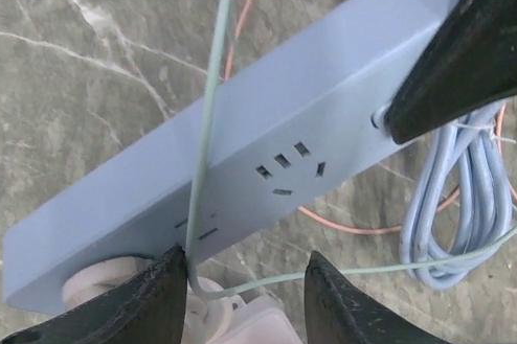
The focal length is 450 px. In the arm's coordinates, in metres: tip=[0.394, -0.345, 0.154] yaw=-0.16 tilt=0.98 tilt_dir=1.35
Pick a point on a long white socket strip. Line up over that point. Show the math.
Long white socket strip: pixel (297, 137)
Going straight down, the gripper lands at: (237, 251)
Error right in the picture ~ 0.012 m
Error up in the picture ~ 0.033 m
Picture right, in the arm's axes = (cos(yaw), sin(yaw)) = (cos(-0.16), sin(-0.16)) = (0.987, -0.159)
Picture up, in the arm's axes = (-sin(yaw), cos(yaw)) = (0.159, 0.987)
Move = error right * picture right + error up * picture up = 0.012 * (0.987, -0.159) + 0.033 * (0.159, 0.987) = (0.017, 0.031) m
New position = tip + move = (0.394, -0.345) + (0.017, 0.031) = (0.411, -0.314) m
Distance to move = sqrt(0.017**2 + 0.031**2) = 0.035 m
Lined up before moving (within 0.02 m)? 0.035 >= 0.02, so no
